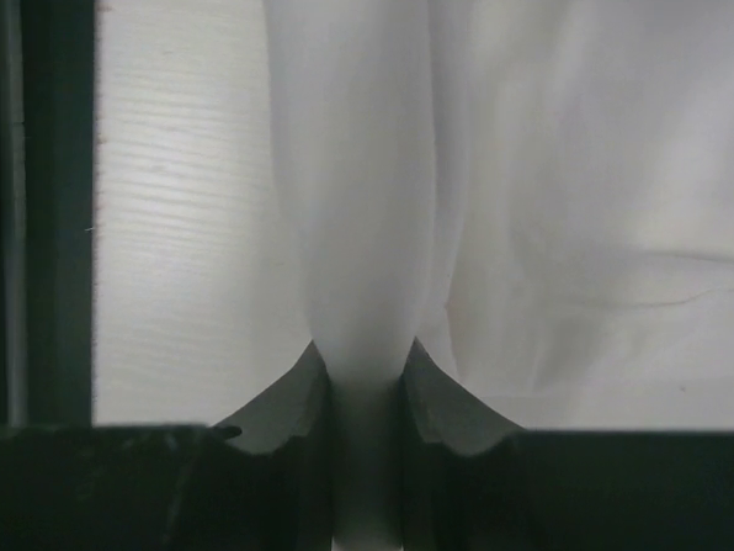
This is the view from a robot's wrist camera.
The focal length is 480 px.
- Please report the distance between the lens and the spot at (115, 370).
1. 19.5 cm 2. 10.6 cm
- 1.
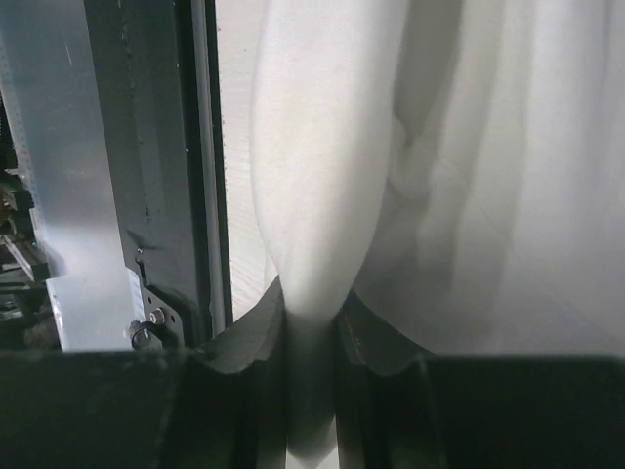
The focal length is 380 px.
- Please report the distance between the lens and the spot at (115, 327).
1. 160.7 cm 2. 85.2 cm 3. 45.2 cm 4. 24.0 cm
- 3.
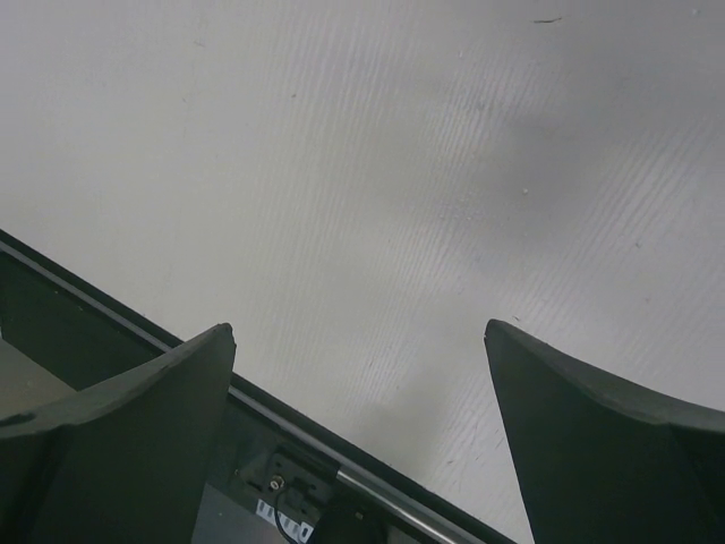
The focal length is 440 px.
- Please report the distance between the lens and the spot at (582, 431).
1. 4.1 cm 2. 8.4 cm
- 2.
